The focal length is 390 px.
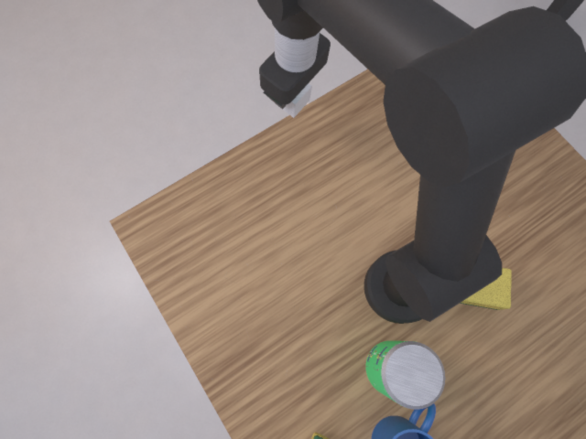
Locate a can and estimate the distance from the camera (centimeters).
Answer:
(406, 373), 45.4 centimeters

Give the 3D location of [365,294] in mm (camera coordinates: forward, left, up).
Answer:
(579, -107, -111)

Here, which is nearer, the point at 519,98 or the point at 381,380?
the point at 519,98

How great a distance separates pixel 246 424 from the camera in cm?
53.8

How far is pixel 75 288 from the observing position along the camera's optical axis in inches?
60.09

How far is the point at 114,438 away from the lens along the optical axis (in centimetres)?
137.7

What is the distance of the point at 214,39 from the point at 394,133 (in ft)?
5.99

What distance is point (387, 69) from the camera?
10.55 inches

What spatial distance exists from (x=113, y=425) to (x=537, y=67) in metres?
1.62

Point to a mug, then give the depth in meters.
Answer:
(401, 425), 0.482 meters

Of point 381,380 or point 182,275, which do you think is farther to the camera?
point 182,275

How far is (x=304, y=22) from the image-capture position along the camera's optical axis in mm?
396

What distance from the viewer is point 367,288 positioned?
1.838ft

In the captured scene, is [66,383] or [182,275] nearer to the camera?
[182,275]

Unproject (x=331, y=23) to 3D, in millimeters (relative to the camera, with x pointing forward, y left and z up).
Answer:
(305, -30, 152)

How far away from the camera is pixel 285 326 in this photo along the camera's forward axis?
575 mm

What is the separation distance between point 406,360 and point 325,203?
268mm

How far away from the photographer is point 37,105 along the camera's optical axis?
69.22 inches

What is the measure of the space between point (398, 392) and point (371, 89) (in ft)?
1.61
